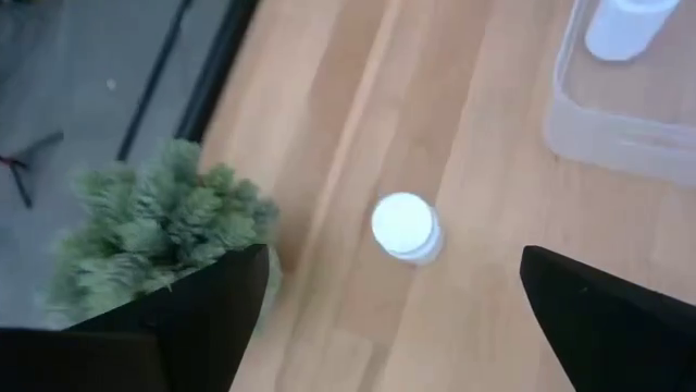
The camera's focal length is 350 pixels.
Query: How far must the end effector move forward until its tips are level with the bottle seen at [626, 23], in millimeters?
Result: 142 mm
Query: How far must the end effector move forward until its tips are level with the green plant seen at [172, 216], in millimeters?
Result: 85 mm
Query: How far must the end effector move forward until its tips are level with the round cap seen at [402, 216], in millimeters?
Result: 91 mm
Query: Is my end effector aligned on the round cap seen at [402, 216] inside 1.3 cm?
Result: no
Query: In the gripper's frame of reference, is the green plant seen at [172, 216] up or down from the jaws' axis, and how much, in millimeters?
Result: down by 21 mm
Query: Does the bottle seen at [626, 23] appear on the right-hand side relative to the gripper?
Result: yes
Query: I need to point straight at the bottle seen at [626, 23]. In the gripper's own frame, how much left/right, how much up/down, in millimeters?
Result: right by 158 mm, up by 84 mm
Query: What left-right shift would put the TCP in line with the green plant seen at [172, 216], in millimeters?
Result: left by 111 mm
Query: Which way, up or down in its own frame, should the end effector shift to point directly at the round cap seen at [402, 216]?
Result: down
